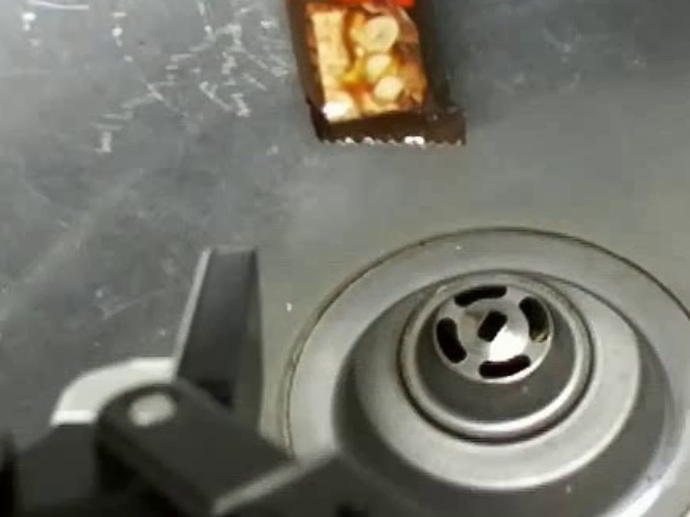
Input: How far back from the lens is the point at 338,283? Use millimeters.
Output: About 291 millimeters.
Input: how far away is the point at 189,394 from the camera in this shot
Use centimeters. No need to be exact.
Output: About 11 centimeters.
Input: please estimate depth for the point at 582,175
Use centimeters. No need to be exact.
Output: About 27 centimeters.
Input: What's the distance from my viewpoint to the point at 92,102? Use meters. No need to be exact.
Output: About 0.27 meters.
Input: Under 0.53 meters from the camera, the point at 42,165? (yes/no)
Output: Yes.
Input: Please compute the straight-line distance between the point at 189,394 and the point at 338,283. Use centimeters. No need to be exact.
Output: About 18 centimeters.
